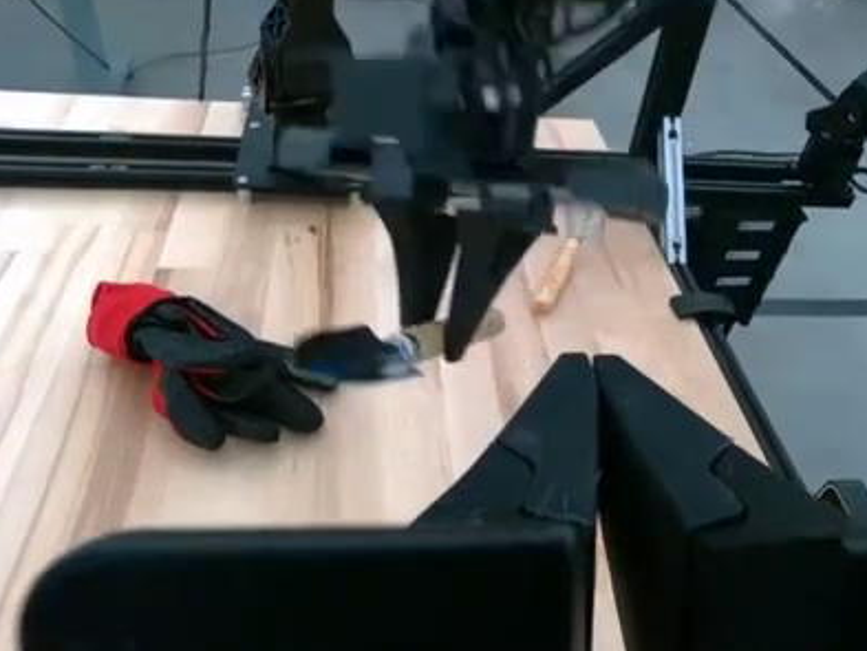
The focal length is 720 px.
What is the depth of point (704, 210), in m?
0.83
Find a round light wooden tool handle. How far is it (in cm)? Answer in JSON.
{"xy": [559, 274], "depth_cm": 66.3}
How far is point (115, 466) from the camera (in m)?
0.46
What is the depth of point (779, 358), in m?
1.92
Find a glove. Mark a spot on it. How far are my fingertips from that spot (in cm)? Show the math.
Where the fingertips would meet: pixel (594, 394), depth ~ 11.0 cm
Glove: pixel (230, 380), depth ~ 47.7 cm
Ahead = object depth - fingertip depth = 47.7 - 11.0 = 36.7 cm
Right of the fingertips ~ -21.0 cm
Down from the fingertips ~ 5.6 cm
Total distance = sqrt(ahead**2 + right**2 + down**2) = sqrt(36.7**2 + (-21.0)**2 + 5.6**2) = 42.7 cm
